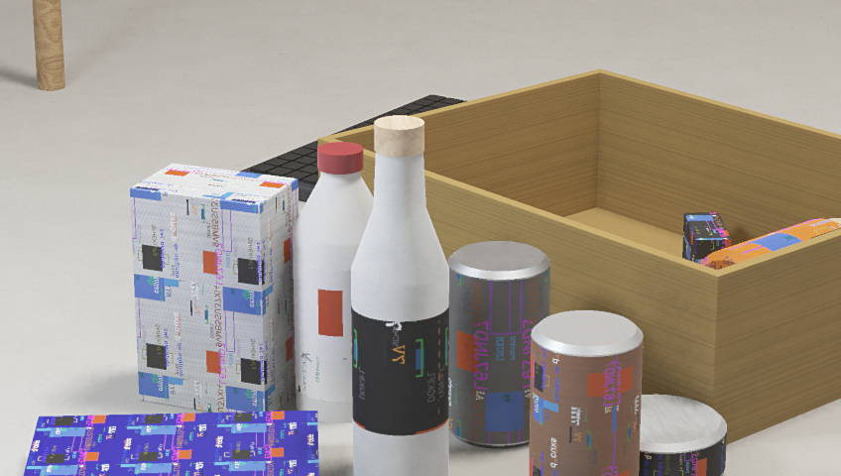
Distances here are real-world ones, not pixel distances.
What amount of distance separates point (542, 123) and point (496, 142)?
5.2cm

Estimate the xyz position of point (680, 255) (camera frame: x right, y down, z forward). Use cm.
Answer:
(20.6, 1.4, 185.1)

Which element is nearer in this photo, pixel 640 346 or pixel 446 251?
pixel 640 346

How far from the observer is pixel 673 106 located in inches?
73.66

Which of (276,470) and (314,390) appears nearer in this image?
(276,470)

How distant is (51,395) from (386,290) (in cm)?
31.1

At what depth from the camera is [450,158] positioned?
1837 millimetres

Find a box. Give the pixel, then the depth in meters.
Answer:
(214, 289), 1.534 meters

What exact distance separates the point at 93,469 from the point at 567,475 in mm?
288

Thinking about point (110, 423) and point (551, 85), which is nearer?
point (110, 423)

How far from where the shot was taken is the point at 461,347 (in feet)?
4.903

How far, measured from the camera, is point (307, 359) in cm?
154.4

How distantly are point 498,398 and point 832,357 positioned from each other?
24.0 cm

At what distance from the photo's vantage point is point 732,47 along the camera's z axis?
8.130 ft

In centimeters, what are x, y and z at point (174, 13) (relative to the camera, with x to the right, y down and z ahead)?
(-27.6, -25.2, 262.3)

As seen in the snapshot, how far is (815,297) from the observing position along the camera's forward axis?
154.0cm

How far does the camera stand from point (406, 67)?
2400 millimetres

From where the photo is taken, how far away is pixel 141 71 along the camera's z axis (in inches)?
93.98
